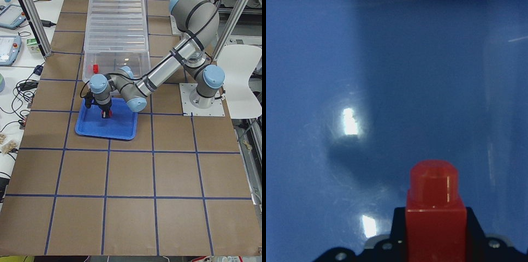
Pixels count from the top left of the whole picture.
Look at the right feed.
**Question:** In the wrist image, what vertical offset does the red block at (434, 218) have from the end effector's pointing axis? Tell me briefly.
**Answer:** Shift 1.7 centimetres up to line up.

